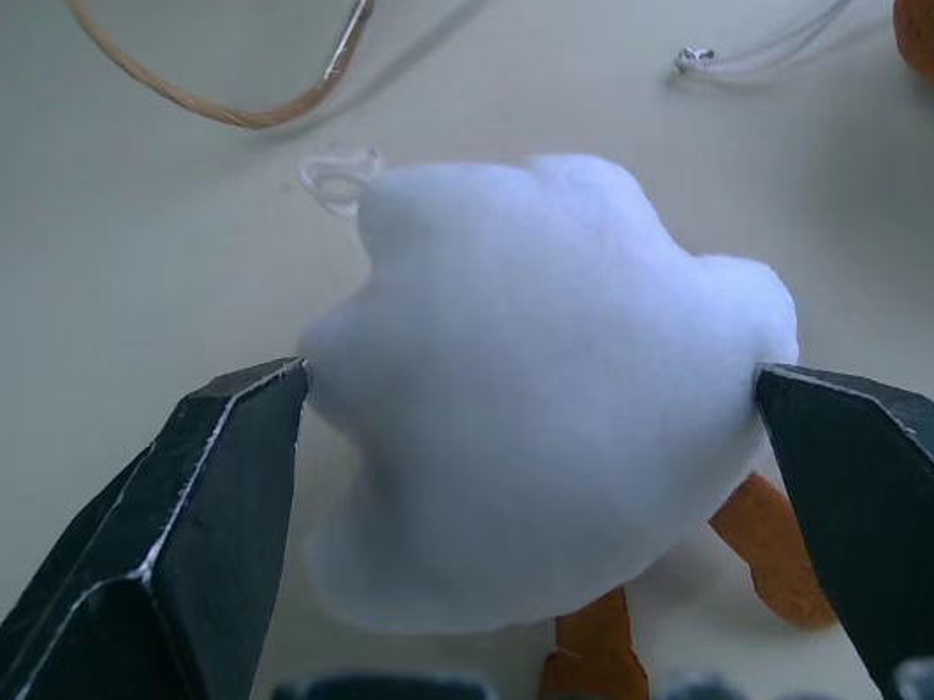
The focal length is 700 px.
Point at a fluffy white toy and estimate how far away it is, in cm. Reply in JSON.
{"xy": [535, 371], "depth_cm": 9.0}
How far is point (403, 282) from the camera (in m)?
0.097
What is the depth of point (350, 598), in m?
0.100
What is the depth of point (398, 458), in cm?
9.5
